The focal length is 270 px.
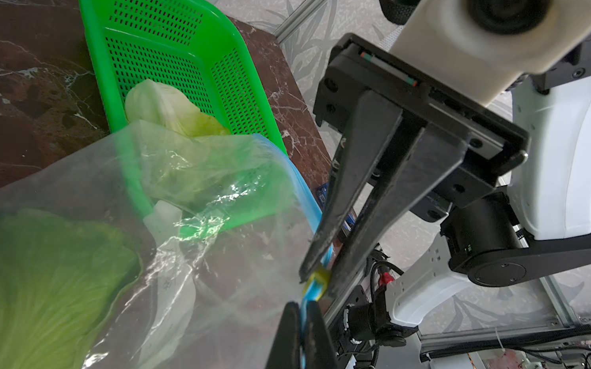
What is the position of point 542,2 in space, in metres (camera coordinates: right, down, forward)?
(0.056, -0.039, 0.055)

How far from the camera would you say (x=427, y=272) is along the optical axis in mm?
392

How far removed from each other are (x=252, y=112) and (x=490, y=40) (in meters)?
0.455

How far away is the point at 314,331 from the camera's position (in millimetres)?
80

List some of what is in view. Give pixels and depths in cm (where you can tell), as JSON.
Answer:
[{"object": "bag", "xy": [21, 288]}, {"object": "blue zip strip", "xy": [306, 195]}, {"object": "little yellow slider", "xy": [318, 277], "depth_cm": 11.4}, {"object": "basket", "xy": [157, 21], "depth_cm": 44.0}]

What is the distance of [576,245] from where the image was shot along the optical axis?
256mm

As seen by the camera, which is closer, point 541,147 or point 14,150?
point 541,147

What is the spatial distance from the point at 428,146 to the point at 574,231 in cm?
26.9

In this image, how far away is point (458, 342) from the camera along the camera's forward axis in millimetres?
739

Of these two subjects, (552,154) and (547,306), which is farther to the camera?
(547,306)

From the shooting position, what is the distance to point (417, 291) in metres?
0.414

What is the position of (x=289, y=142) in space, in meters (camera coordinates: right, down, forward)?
(-0.013, -0.103, 0.688)

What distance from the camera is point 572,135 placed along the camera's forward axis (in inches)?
7.57

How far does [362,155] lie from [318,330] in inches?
2.57

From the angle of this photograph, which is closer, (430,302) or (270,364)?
(270,364)

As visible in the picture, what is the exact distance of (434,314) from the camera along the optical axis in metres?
0.784

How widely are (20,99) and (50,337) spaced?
0.873ft

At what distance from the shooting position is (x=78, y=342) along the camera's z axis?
0.642 ft
